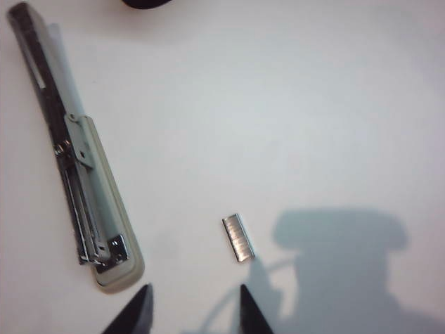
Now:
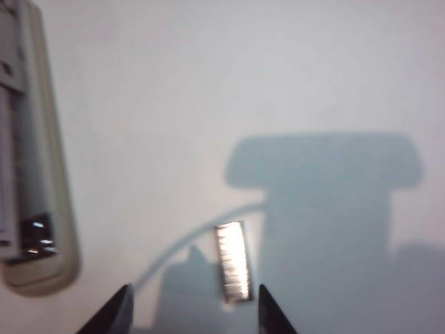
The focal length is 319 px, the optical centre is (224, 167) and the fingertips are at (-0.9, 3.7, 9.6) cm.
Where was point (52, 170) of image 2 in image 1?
[118, 209]
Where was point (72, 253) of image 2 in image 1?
[138, 255]
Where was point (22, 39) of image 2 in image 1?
[86, 137]
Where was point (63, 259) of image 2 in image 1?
[134, 259]
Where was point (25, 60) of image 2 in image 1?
[90, 149]
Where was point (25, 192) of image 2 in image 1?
[104, 225]
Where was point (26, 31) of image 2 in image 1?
[87, 133]
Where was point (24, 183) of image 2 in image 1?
[103, 219]
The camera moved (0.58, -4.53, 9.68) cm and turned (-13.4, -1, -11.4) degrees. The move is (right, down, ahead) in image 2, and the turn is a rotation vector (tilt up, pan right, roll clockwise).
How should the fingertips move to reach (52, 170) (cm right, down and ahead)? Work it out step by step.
Match in image 1: (118, 209)
Lens distortion: small
Without the rotation = (118, 209) rotated by (13.4, 1, 11.4) degrees = (125, 113)
Disparity in x = 125 - 52 = 73 px
Pixels from centre = 125 - 224 = -99 px
Depth = (focal length * move right - pixels from centre * move ahead) / disparity = (319 * 0.58 - (-99) * 9.68) / 73 = (185.02 - (-958.32)) / 73 = 1143.34 / 73 = 15.7 cm
Right of the camera = (x - centre x) * depth / focal length = (52 - 224) * 15.7 / 319 = -8.5 cm
Down from the camera = (y - centre y) * depth / focal length = (170 - 167) * 15.7 / 319 = 0.1 cm
From the fingertips = (right, down, depth) - fingertips = (-8.5, 0.1, 15.7) - (-0.9, 3.7, 9.6) = (-7.6, -3.6, 6.1) cm
Would the fingertips close on that exact spot? no
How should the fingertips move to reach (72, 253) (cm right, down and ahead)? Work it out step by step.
Match in image 1: (138, 255)
Lens distortion: small
Without the rotation = (138, 255) rotated by (13.4, 1, 11.4) degrees = (138, 161)
Disparity in y = 161 - 253 = -92 px
Pixels from centre = 161 - 167 = -6 px
Depth = (focal length * move down - pixels from centre * move ahead) / disparity = (319 * (-4.53) - (-6) * 9.68) / (-92) = (-1445.07 - (-58.08)) / (-92) = -1386.99 / (-92) = 15.1 cm
Right of the camera = (x - centre x) * depth / focal length = (72 - 224) * 15.1 / 319 = -7.2 cm
Down from the camera = (y - centre y) * depth / focal length = (253 - 167) * 15.1 / 319 = 4.1 cm
From the fingertips = (right, down, depth) - fingertips = (-7.2, 4.1, 15.1) - (-0.9, 3.7, 9.6) = (-6.3, 0.4, 5.5) cm
Would the fingertips close on that exact spot? no
